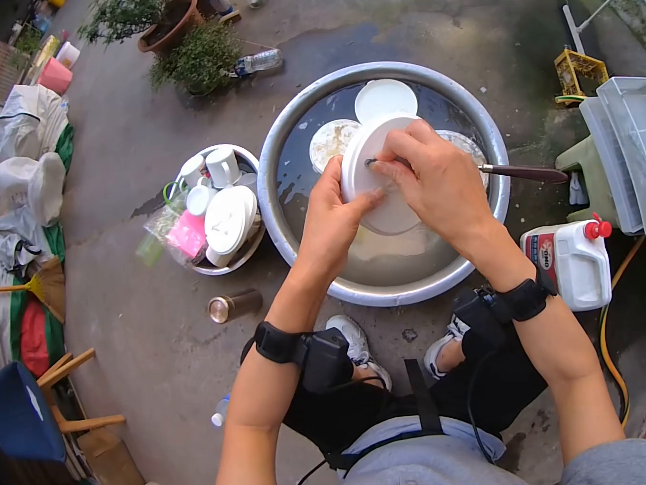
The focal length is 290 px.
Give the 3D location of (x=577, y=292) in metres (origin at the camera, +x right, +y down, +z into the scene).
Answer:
(0.481, 0.101, 0.393)

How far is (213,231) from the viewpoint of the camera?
64.8 centimetres

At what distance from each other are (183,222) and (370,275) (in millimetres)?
501

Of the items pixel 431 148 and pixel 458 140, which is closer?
pixel 431 148

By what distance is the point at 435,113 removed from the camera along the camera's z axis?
579mm

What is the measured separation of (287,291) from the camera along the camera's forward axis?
0.274 meters

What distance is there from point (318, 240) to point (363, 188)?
0.080 meters

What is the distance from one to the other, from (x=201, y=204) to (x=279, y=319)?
0.495m

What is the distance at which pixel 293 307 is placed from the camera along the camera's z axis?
0.273 meters

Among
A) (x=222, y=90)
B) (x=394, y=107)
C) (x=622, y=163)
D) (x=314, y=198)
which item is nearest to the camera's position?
(x=314, y=198)

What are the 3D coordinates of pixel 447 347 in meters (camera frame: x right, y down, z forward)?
(0.267, 0.237, 0.571)

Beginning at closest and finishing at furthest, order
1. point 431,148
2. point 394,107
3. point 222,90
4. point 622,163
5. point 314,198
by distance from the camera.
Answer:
point 431,148, point 314,198, point 622,163, point 394,107, point 222,90

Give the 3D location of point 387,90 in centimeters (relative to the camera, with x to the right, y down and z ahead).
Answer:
(13.8, -35.8, 60.6)

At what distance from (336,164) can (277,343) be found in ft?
0.628

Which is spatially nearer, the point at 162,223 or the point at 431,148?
the point at 431,148

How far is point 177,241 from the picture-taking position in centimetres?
66.9

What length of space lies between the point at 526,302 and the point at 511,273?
33mm

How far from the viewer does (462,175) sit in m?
0.226

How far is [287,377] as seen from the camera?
28.6 centimetres

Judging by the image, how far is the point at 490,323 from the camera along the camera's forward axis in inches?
9.75

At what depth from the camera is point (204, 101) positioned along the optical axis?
0.859 meters

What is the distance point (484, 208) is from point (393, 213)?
0.112 meters
